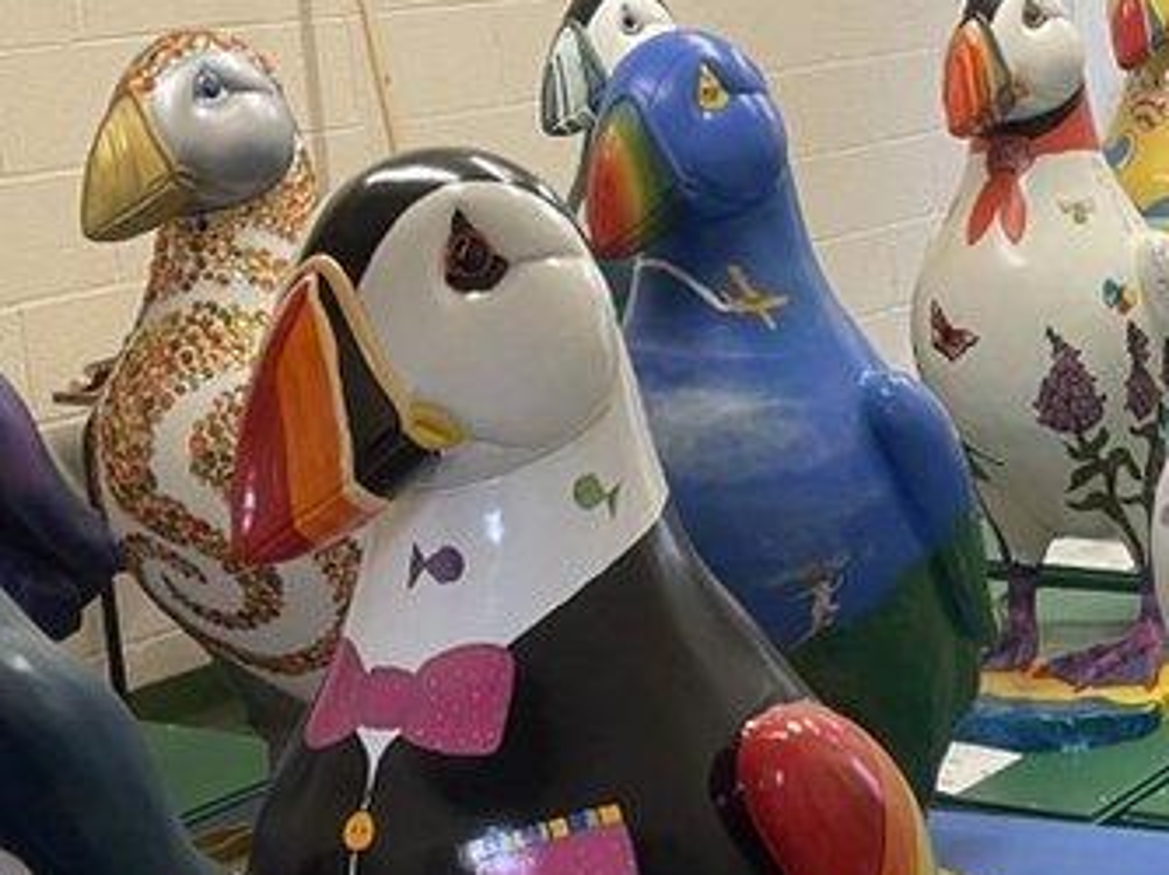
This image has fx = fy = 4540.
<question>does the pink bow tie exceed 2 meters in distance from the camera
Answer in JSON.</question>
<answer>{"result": true}</answer>
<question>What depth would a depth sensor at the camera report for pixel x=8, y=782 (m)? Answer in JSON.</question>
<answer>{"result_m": 3.85}</answer>
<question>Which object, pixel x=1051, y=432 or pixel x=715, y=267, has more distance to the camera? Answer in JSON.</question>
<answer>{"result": "pixel x=1051, y=432"}</answer>
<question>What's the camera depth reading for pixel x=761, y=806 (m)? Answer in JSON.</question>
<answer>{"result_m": 3.49}</answer>
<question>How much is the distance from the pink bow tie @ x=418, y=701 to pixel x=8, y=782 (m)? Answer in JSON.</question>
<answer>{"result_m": 0.53}</answer>
